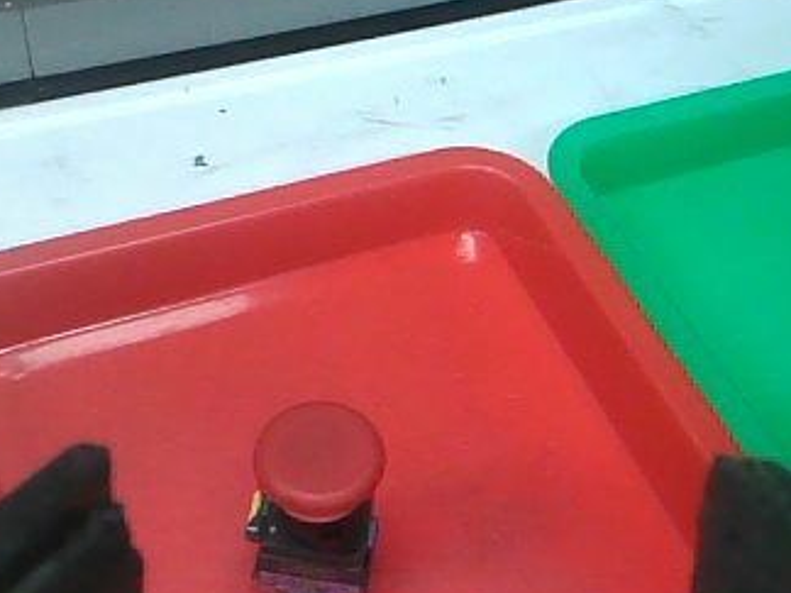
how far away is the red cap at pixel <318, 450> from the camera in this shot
approximately 34.9 centimeters

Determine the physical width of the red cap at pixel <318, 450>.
approximately 3.6 centimeters

